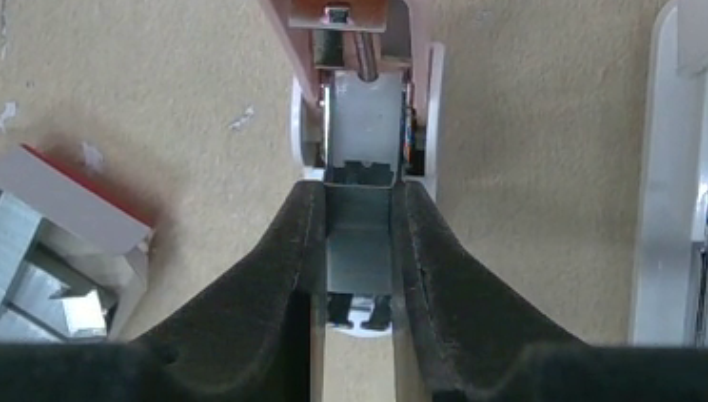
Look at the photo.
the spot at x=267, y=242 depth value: 4.4 in
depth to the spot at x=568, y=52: 6.5 in
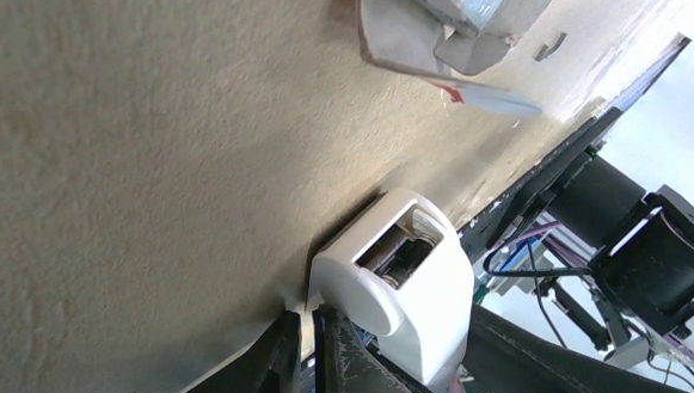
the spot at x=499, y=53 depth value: 3.3 in
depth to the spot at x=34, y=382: 2.8 in
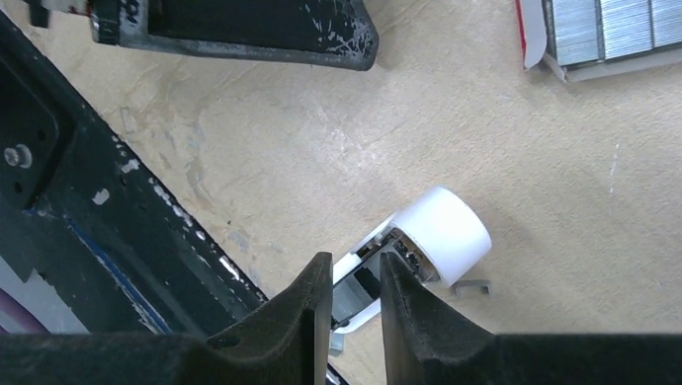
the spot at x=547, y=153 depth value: 5.8 in
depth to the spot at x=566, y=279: 6.0 in
